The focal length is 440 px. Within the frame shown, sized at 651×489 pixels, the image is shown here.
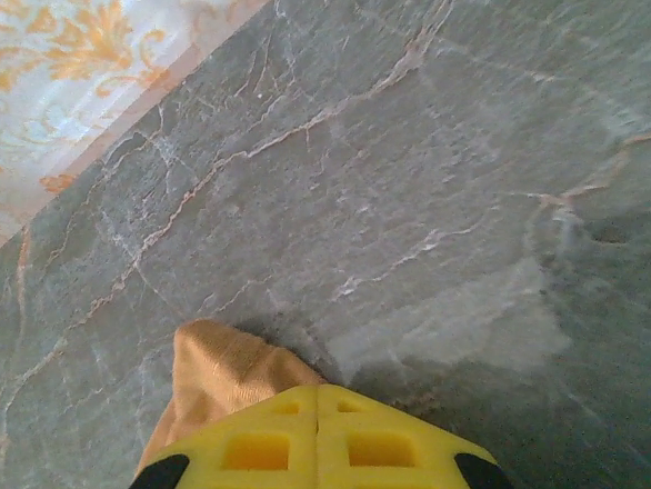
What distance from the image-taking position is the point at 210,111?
12.7 centimetres

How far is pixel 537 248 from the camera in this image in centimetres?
8.0

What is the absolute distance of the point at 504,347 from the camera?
82mm

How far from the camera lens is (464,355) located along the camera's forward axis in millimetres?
85

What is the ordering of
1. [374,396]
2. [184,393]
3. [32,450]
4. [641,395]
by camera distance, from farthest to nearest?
[32,450], [184,393], [374,396], [641,395]

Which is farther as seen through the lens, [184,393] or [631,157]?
[184,393]

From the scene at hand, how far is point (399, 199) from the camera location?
0.095m

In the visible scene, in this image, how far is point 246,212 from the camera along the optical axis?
0.117m

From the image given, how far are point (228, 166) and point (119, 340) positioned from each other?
72 mm

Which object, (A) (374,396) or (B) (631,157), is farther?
(A) (374,396)

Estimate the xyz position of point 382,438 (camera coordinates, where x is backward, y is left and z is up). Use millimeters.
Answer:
(-71, -9, -32)

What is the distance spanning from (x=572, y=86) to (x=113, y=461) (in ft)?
0.541

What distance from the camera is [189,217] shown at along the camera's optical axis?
12.9cm

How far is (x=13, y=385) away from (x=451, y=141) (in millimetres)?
199

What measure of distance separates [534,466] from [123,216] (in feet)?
0.446

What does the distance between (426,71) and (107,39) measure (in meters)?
0.094

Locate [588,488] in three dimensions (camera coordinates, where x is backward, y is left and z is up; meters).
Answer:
(-0.073, -0.044, -0.041)

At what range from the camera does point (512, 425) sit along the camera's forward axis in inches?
3.15

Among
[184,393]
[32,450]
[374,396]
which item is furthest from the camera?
[32,450]

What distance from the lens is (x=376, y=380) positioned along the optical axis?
95 millimetres

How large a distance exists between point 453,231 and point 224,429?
56mm

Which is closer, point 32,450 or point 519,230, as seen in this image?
point 519,230

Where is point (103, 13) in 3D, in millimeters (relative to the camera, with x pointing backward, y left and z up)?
(-117, 61, 63)
